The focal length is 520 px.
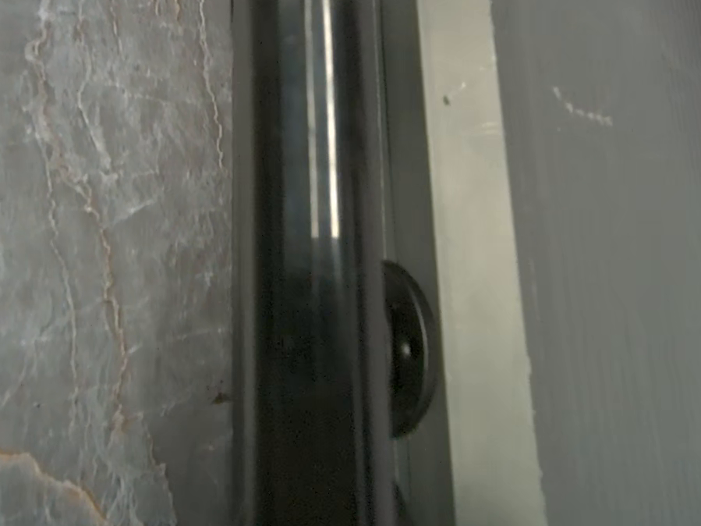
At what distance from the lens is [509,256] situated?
99 millimetres

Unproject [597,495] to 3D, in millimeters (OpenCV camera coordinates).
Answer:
(49, 43, 114)

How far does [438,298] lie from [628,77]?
0.337 ft

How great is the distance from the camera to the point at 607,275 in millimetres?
128

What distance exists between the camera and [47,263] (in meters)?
0.150

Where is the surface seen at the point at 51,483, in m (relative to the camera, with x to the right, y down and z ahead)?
(-0.084, 0.057, 0.146)

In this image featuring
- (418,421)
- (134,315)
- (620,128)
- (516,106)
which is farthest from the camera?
(134,315)

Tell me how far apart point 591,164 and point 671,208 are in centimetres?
4.6

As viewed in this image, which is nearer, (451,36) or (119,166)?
(451,36)

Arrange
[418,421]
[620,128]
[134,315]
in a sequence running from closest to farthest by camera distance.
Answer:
[418,421] < [620,128] < [134,315]

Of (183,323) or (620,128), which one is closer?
(620,128)

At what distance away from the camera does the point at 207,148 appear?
0.185 m

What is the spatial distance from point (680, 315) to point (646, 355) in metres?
0.025

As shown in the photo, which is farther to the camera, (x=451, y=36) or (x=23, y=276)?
(x=23, y=276)

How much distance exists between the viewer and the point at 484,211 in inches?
3.92

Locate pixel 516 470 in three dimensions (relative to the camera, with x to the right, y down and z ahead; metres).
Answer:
(0.027, 0.031, 0.091)

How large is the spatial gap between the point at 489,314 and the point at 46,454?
12.8 centimetres

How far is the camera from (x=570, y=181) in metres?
0.123

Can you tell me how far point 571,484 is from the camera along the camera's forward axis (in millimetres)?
109

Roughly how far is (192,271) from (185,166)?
3.5 cm

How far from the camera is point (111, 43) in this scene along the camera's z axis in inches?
6.58

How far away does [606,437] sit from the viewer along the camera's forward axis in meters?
0.119
